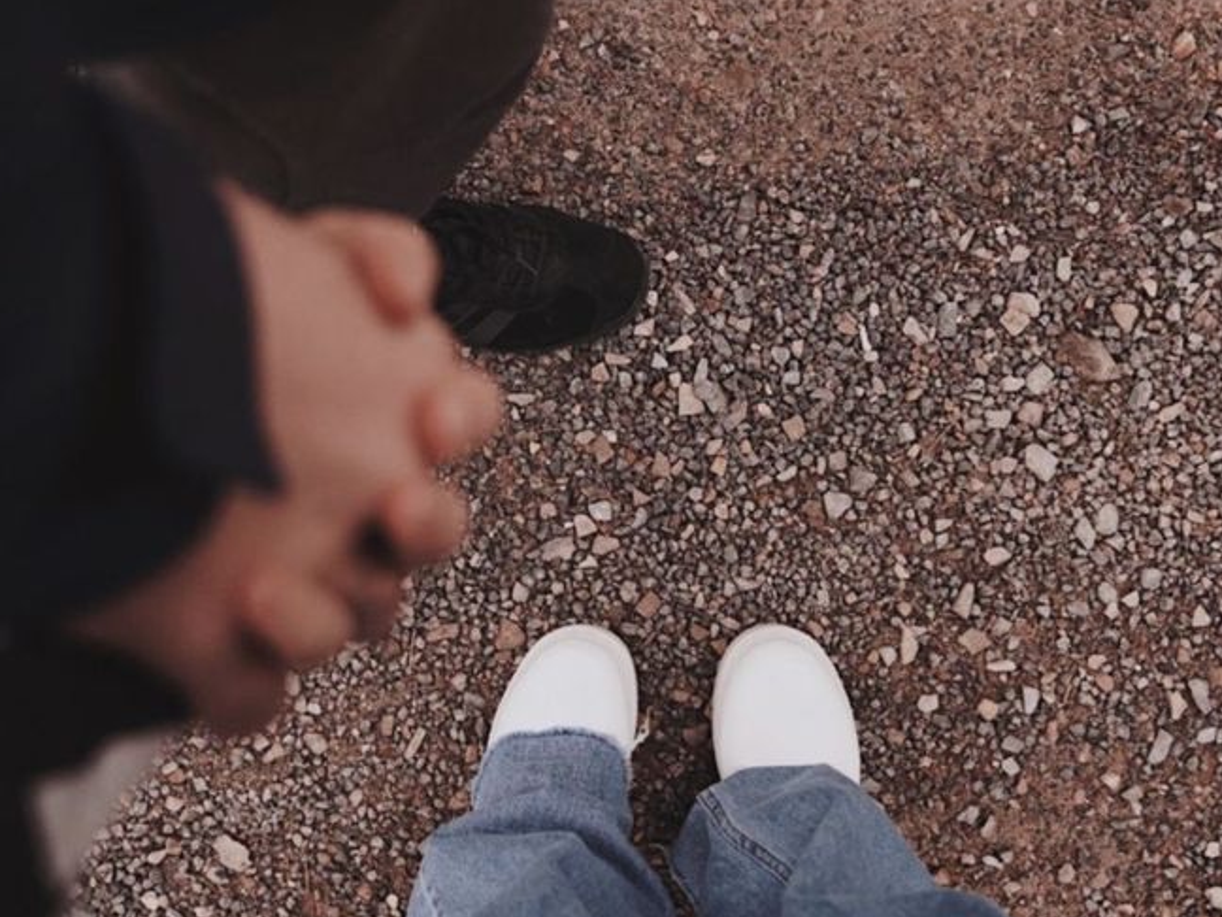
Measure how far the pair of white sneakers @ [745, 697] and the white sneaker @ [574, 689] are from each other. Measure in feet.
0.4 feet

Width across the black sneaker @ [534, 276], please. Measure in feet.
0.3 feet

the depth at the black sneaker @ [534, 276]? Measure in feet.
4.2 feet

